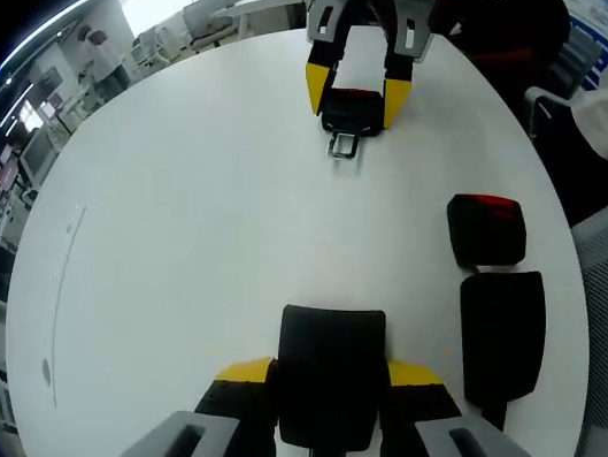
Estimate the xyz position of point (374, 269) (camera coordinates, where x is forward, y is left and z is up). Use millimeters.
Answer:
(139, -41, -24)

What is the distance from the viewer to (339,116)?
185mm

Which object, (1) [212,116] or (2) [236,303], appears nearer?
(2) [236,303]

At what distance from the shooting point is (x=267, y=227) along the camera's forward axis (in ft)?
0.533

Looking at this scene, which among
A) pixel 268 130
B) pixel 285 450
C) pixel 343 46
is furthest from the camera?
pixel 268 130

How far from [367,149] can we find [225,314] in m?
0.159

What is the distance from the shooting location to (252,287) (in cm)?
14.4

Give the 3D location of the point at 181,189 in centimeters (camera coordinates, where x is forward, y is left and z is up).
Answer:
(19.3, 10.8, 3.5)

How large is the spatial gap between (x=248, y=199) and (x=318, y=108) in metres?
0.103

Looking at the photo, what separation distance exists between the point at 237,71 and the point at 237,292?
315 mm

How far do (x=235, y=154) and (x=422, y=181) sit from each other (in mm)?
155

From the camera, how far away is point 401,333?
119 mm

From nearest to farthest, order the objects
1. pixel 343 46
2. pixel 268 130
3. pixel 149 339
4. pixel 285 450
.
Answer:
pixel 285 450 → pixel 149 339 → pixel 343 46 → pixel 268 130

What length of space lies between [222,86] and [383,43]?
262 mm

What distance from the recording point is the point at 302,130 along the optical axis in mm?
204

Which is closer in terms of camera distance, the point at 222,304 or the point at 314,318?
the point at 314,318

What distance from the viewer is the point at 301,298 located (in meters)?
0.137

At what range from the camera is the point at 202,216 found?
17.5 cm

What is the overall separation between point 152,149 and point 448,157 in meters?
0.308

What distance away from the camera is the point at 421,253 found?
0.139 meters

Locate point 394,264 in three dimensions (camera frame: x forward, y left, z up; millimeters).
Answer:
(138, -54, -21)

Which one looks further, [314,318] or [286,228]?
[286,228]

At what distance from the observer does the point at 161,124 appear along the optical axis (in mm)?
261
